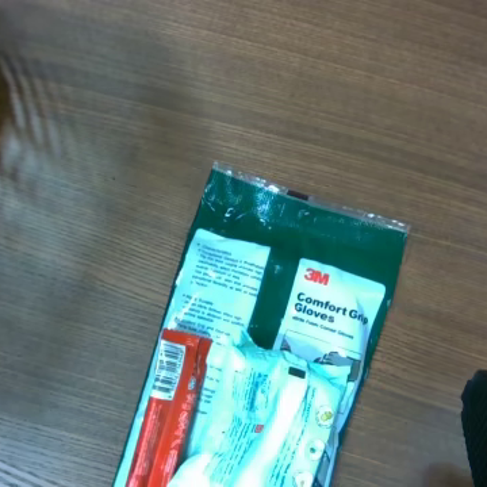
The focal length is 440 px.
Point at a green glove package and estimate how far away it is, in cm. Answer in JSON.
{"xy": [283, 290], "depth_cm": 29.2}
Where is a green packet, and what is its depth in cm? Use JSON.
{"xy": [292, 259], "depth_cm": 29.8}
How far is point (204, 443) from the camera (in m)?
0.25
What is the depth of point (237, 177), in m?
0.31
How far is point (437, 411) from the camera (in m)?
0.29
